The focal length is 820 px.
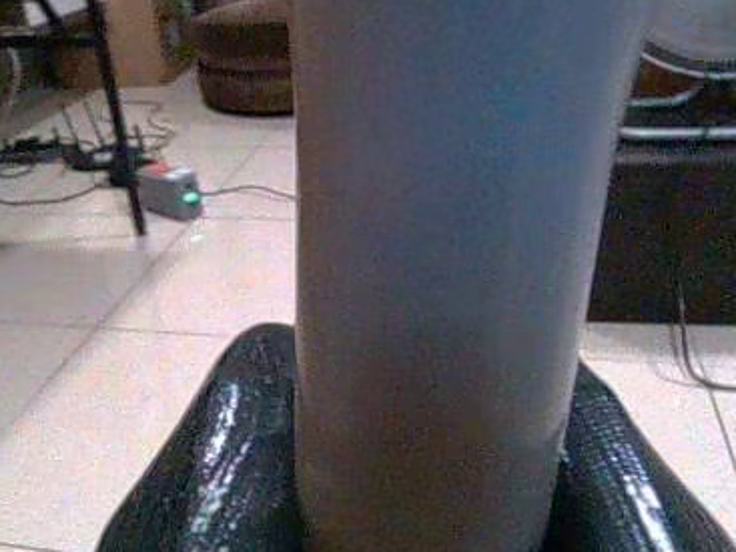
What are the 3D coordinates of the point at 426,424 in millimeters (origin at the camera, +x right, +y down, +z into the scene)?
(4, 10, 55)

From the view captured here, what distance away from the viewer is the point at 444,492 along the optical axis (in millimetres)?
57

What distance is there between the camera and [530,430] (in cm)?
5.7

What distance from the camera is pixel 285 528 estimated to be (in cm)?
6.1

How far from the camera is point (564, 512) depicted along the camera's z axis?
2.54 inches

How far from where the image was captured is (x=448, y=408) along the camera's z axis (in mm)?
54

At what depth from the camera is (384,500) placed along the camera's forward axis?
5.7 centimetres

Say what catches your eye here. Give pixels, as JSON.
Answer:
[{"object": "brown armchair", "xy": [237, 13]}, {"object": "long broom handle", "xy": [432, 241]}]

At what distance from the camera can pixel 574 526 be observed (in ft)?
0.21

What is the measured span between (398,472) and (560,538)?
0.054ft

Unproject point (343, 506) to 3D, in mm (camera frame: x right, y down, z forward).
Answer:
(-2, 17, 59)

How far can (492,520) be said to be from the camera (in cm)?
5.8
